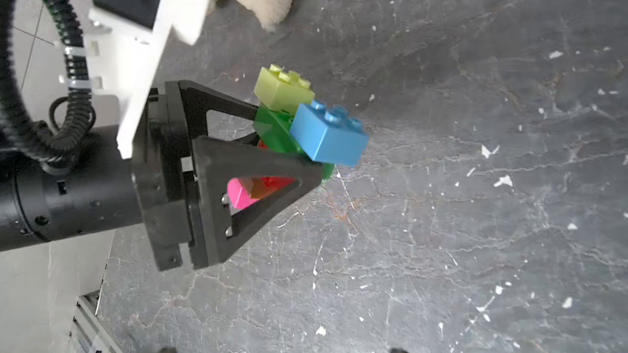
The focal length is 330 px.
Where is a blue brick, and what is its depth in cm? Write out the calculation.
Position in the image: (327, 133)
Edges: (291, 124), (367, 143)
Apparent size = √((367 - 291)² + (143 - 124)²) = 78 px
Physical size ≈ 4.5 cm
Depth = focal length · physical size / apparent size = 330 · 4.5 / 78 = 19.0 cm
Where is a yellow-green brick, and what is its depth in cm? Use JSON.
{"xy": [282, 90], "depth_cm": 22.1}
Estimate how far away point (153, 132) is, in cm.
17.6
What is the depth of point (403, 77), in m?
0.303
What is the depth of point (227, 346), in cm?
38.9
